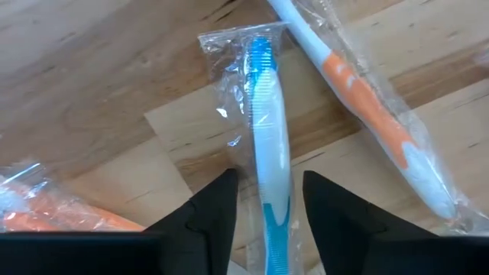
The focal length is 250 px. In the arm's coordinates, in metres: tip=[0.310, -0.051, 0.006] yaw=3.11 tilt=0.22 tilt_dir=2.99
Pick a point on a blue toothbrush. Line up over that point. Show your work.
Blue toothbrush: pixel (269, 165)
Spot straight below the gripper: (268, 182)
Error right in the picture ≈ -0.005 m
Error up in the picture ≈ 0.017 m
Picture right, in the arm's axes = (cos(yaw), sin(yaw)) = (cos(3.11), sin(3.11)) = (-1.000, 0.032)
Picture up, in the arm's axes = (-sin(yaw), cos(yaw)) = (-0.032, -1.000)
Move = error right × picture right + error up × picture up = -0.005 × (-1.000, 0.032) + 0.017 × (-0.032, -1.000) = (0.004, -0.017) m
New position = tip + move = (0.310, -0.051) + (0.004, -0.017) = (0.314, -0.068) m
Length of the move = √(0.004² + (-0.017)²) = 0.017 m
Lined up before the move (within 0.02 m)? 0.017 < 0.02, so yes
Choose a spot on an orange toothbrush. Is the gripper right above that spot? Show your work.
Orange toothbrush: pixel (375, 114)
Spot straight below the gripper: (268, 182)
Error right in the picture ≈ 0.039 m
Error up in the picture ≈ 0.031 m
Picture right, in the arm's axes = (cos(yaw), sin(yaw)) = (cos(3.11), sin(3.11)) = (-1.000, 0.032)
Picture up, in the arm's axes = (-sin(yaw), cos(yaw)) = (-0.032, -1.000)
Move = error right × picture right + error up × picture up = 0.039 × (-1.000, 0.032) + 0.031 × (-0.032, -1.000) = (-0.040, -0.030) m
New position = tip + move = (0.310, -0.051) + (-0.040, -0.030) = (0.270, -0.081) m
Length of the move = √((-0.040)² + (-0.030)²) = 0.050 m
Lined up (within 0.02 m)? 0.050 ≥ 0.02, so no
